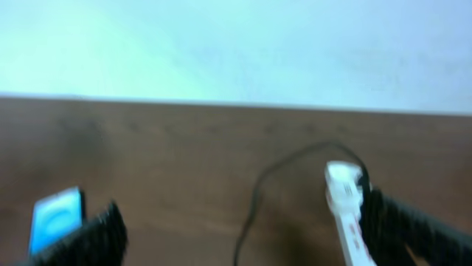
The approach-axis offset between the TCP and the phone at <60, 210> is nine inches.
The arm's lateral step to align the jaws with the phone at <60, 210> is twelve inches to the left.
